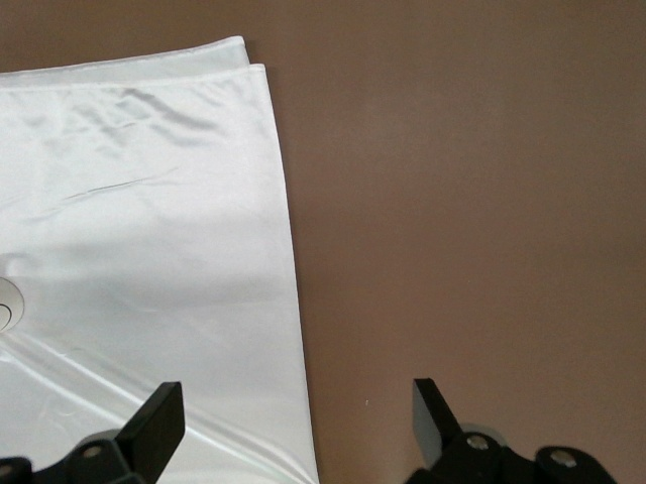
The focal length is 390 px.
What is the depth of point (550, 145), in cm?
56.0
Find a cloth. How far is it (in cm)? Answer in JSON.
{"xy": [146, 254], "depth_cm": 58.5}
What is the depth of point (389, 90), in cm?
54.5
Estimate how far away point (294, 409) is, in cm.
63.3
